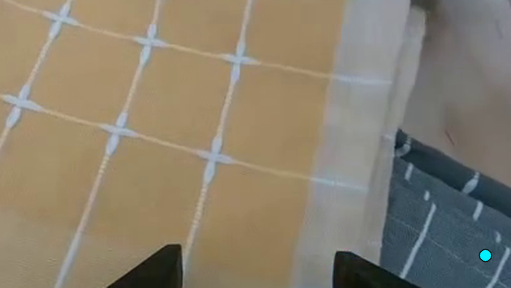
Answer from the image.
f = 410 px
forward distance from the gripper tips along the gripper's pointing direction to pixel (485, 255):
1.7 in
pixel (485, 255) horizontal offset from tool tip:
3.6 in to the right
